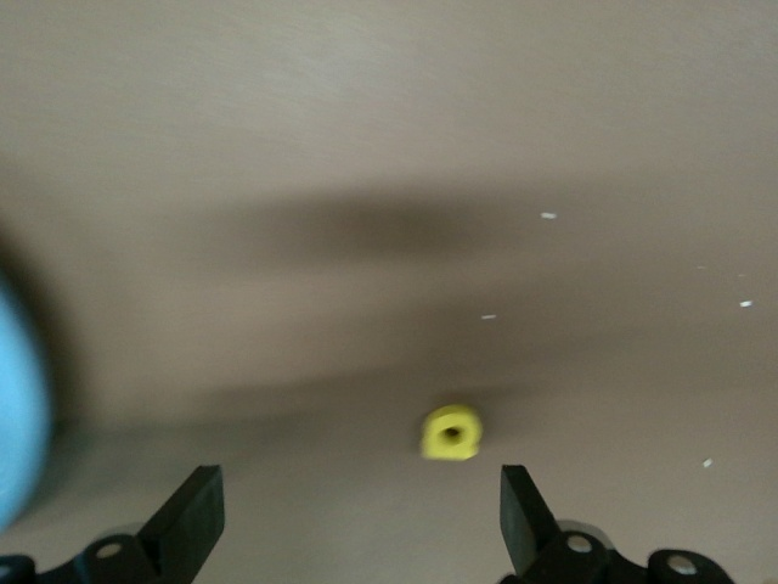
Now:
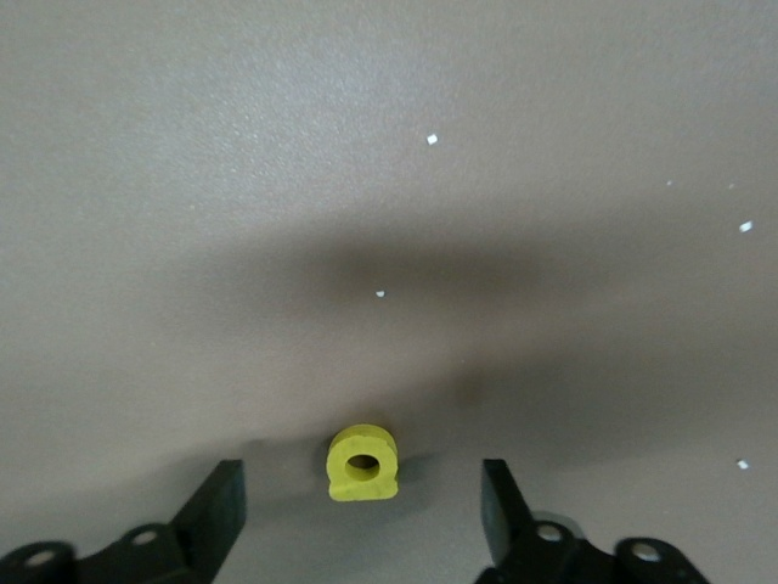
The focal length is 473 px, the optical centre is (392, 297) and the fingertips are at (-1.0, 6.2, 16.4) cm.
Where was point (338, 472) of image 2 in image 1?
[431, 438]
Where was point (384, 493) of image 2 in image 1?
[464, 454]
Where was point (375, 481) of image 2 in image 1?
[458, 446]
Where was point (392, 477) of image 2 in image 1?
[471, 444]
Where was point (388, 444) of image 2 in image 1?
[471, 422]
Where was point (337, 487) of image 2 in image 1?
[429, 448]
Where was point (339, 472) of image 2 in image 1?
[431, 438]
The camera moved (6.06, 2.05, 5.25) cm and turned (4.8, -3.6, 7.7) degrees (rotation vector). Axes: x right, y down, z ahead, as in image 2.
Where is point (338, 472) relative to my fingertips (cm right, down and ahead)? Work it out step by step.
Match in image 1: (431, 438)
Lens distortion: small
Corrected for the turn = (431, 438) rotated by (-4.8, 3.6, -7.7) degrees = (485, 475)
Parallax in x = 485 − 338 = 147 px
Pixels from centre = 485 − 392 = 93 px
Depth = (focal length × move right − pixels from centre × move ahead) ÷ parallax = (473 × 6.06 − 93 × 5.25) ÷ 147 = (2866.38 − 488.25) ÷ 147 = 2378.13 ÷ 147 = 16.2 cm
Right of the camera = (x − centre x) × depth ÷ focal length = (338 − 392) × 16.2 ÷ 473 = -1.8 cm
Down from the camera = (y − centre y) × depth ÷ focal length = (472 − 297) × 16.2 ÷ 473 = 6.0 cm
Offset = (right, down, depth) − fingertips = (-1.8, 6.0, 16.2) − (-1.0, 6.2, 16.4) = (-0.8, -0.2, -0.2) cm
Would closing now pinch that exact spot? yes
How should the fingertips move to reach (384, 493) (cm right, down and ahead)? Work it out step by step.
Match in image 1: (464, 454)
Lens distortion: small
Corrected for the turn = (464, 454) rotated by (-4.8, 3.6, -7.7) degrees = (522, 488)
Parallax in x = 522 − 384 = 138 px
Pixels from centre = 522 − 392 = 130 px
Depth = (focal length × move right − pixels from centre × move ahead) ÷ parallax = (473 × 6.06 − 130 × 5.25) ÷ 138 = (2866.38 − 682.5) ÷ 138 = 2183.88 ÷ 138 = 15.8 cm
Right of the camera = (x − centre x) × depth ÷ focal length = (384 − 392) × 15.8 ÷ 473 = -0.3 cm
Down from the camera = (y − centre y) × depth ÷ focal length = (493 − 297) × 15.8 ÷ 473 = 6.5 cm
Offset = (right, down, depth) − fingertips = (-0.3, 6.5, 15.8) − (-1.0, 6.2, 16.4) = (0.7, 0.3, -0.6) cm
Would closing now pinch that exact spot? yes
